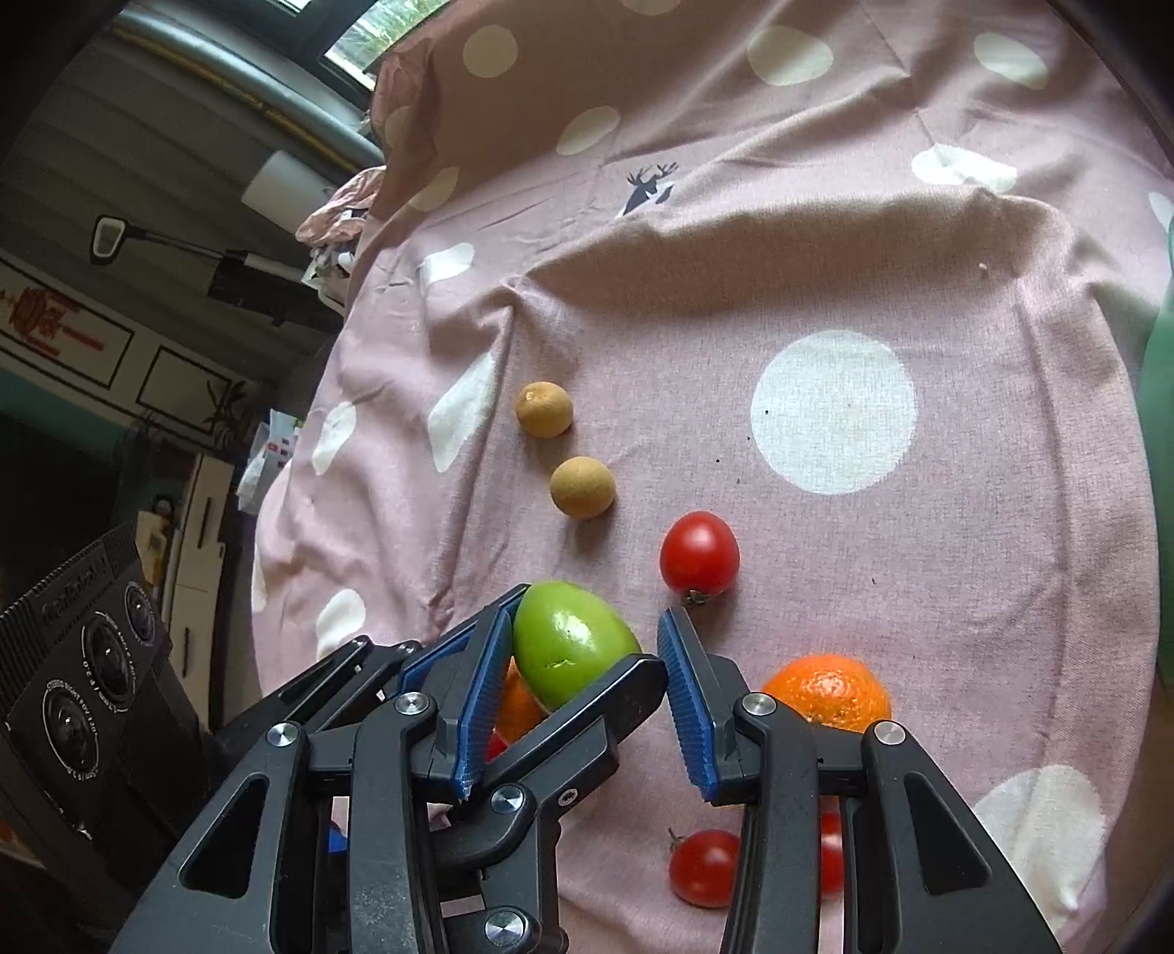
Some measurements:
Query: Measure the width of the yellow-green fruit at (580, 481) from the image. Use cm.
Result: 2.6
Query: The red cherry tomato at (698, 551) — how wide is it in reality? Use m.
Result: 0.027
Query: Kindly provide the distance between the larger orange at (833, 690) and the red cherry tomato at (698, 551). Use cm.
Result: 6.2
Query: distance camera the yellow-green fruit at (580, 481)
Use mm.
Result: 179
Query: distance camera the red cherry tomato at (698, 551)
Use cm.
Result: 14.1
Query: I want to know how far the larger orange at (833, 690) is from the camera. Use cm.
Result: 9.7
